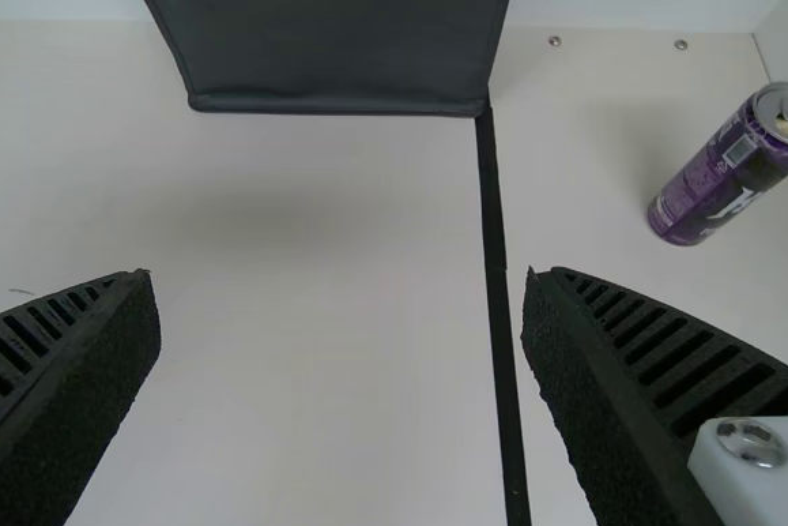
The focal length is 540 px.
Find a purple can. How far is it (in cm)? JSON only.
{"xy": [764, 142], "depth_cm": 35.4}
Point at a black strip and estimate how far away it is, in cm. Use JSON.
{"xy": [489, 169], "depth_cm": 51.6}
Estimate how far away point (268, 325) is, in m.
0.446
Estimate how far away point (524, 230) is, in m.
0.488
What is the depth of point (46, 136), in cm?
52.4
